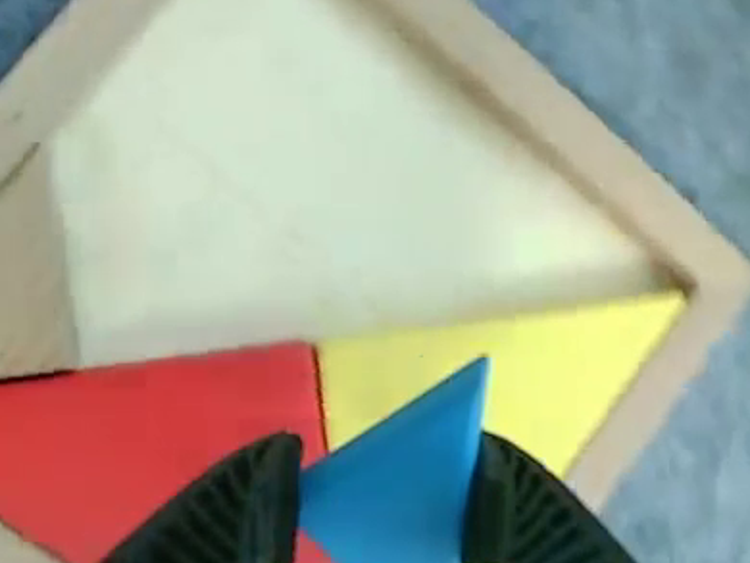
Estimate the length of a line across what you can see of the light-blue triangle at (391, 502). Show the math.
Physical size ≈ 2.1 cm
Opposite edges: (301, 489), (464, 514)
Size in pixels = sqrt((464 - 301)^2 + (514 - 489)^2) = 165 px
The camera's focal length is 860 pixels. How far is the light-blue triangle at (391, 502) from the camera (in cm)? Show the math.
Depth = focal length * physical size / size in pixels = 860 * 2.1 / 165 = 10.9 cm
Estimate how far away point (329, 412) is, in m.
0.141
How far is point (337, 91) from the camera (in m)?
0.147
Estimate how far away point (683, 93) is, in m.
0.167
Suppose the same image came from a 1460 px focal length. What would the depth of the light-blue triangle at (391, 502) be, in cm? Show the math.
Depth = focal length * physical size / size in pixels = 1460 * 2.1 / 165 = 18.6 cm
